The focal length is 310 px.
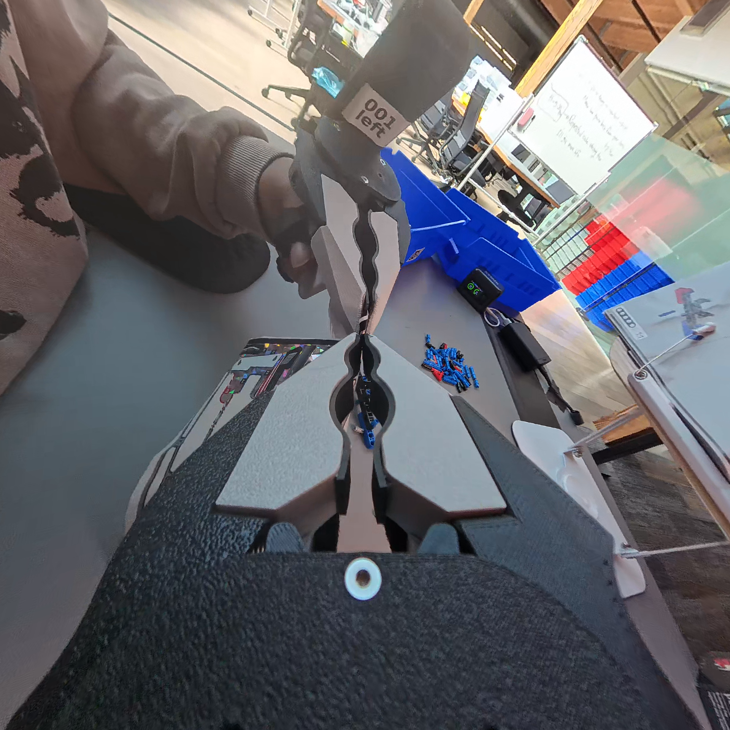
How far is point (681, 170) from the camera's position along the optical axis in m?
3.739

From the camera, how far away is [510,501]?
0.065 metres

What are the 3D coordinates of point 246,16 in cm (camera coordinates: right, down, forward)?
(-145.4, -426.0, 374.8)

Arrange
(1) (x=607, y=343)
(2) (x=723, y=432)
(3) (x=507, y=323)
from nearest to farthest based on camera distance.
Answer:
(2) (x=723, y=432) < (3) (x=507, y=323) < (1) (x=607, y=343)

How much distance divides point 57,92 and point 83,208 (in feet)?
0.272

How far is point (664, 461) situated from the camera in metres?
2.729

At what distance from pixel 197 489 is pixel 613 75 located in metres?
3.418

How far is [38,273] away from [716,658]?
0.789 m

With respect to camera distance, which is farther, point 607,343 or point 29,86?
point 607,343

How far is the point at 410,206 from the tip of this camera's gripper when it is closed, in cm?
61.6

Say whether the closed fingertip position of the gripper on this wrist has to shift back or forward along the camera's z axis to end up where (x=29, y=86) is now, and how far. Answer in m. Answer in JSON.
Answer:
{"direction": "forward", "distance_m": 0.039}

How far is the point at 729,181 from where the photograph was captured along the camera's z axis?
130.77 inches

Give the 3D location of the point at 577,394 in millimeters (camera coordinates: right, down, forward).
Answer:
(1761, 247, 2535)

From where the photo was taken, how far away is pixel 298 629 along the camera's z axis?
0.044 m

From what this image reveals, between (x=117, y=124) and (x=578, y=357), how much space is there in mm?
3707

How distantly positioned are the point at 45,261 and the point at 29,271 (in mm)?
15

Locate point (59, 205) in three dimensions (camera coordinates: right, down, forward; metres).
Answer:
(-0.210, -0.109, 0.211)

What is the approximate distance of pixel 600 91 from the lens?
221.4 centimetres

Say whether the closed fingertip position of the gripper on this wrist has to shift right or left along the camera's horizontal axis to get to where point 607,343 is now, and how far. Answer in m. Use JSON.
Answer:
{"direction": "right", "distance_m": 3.213}

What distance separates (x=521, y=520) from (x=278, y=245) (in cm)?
21.6

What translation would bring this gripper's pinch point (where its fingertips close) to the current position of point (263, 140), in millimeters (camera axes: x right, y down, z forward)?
(-87, -177, 109)

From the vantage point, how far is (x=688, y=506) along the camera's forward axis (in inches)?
96.69

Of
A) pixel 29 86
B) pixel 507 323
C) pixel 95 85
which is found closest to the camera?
pixel 29 86

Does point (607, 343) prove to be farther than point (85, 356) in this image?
Yes

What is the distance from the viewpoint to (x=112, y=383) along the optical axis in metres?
0.220

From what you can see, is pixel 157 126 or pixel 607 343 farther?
pixel 607 343

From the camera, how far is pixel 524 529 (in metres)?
0.060
